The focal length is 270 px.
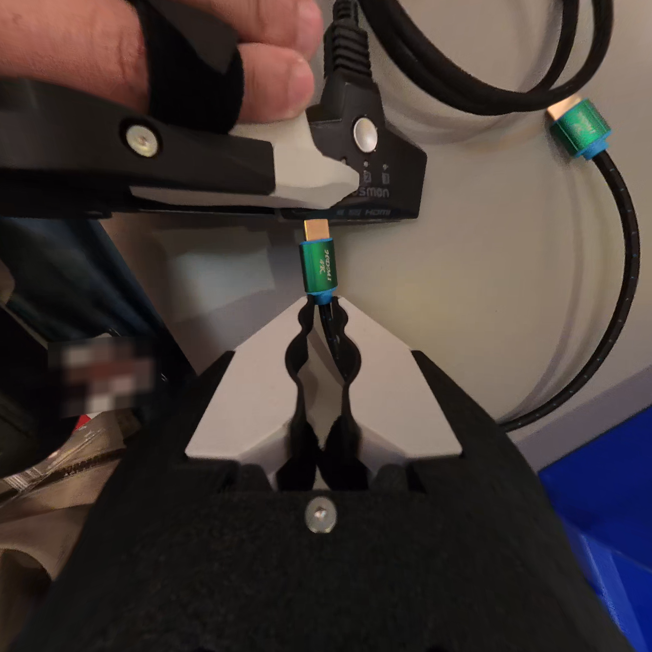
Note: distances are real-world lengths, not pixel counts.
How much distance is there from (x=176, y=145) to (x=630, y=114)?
0.29 m

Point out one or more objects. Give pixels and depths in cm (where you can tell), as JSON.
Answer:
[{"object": "switch", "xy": [384, 176], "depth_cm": 13.8}, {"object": "table", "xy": [494, 282], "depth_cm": 19.2}, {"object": "black braided cable", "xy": [331, 335]}]

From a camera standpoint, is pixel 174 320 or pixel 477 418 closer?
pixel 477 418

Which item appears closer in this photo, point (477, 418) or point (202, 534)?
point (202, 534)

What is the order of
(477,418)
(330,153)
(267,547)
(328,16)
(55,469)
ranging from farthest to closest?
(55,469)
(328,16)
(330,153)
(477,418)
(267,547)

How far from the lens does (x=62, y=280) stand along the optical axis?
22.1cm

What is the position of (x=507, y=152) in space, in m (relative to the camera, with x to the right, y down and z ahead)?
(0.119, -0.114, 0.179)

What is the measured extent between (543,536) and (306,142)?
124 mm

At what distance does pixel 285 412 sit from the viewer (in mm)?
73

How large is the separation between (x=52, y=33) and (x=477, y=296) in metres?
0.22

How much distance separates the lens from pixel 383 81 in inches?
6.43

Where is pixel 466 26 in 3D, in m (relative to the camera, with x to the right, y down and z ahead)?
(0.085, -0.180, 0.164)

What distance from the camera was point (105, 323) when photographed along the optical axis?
24.7 centimetres

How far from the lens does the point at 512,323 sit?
19.8 centimetres

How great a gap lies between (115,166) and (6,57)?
29 mm

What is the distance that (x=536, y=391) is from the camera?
20.9 cm

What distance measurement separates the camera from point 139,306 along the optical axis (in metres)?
0.26

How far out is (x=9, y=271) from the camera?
201 mm
